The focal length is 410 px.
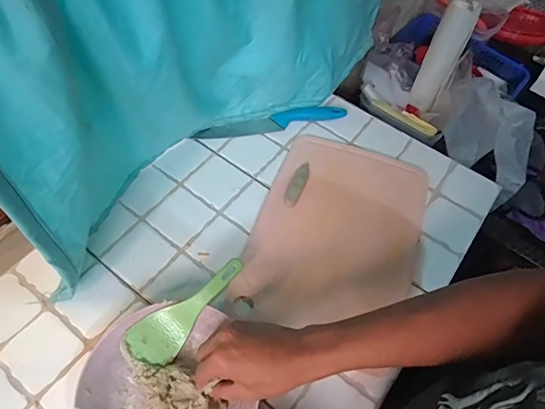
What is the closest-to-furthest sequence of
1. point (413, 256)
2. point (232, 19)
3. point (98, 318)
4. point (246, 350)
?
point (246, 350)
point (232, 19)
point (98, 318)
point (413, 256)

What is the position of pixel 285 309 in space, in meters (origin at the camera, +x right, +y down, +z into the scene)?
(0.018, 0.142, 0.556)

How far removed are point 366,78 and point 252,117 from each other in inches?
10.21

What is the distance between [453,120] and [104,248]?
64.6cm

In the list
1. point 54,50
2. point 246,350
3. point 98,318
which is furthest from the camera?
point 98,318

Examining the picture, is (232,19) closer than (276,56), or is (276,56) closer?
(232,19)

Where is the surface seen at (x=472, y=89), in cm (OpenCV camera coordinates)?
(39.1, -22.4, 80.2)

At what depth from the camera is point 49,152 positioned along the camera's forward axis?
1.139 feet

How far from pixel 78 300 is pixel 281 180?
13.51 inches

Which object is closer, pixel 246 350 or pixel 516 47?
pixel 246 350

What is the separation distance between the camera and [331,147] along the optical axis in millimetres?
702

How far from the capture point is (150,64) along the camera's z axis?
382mm

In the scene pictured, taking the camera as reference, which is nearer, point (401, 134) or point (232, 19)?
point (232, 19)

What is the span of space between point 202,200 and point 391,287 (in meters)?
0.310

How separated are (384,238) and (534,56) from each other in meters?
0.891

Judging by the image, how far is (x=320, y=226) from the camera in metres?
0.619

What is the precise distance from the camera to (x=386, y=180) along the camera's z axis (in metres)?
0.680

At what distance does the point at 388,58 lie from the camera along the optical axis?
87.3 centimetres

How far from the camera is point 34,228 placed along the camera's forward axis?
37.6cm

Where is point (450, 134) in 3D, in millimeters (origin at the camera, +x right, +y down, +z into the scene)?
(331, -131, 764)

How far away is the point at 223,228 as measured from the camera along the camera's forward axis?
0.618 metres

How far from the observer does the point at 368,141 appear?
715mm

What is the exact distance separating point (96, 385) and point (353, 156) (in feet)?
1.633
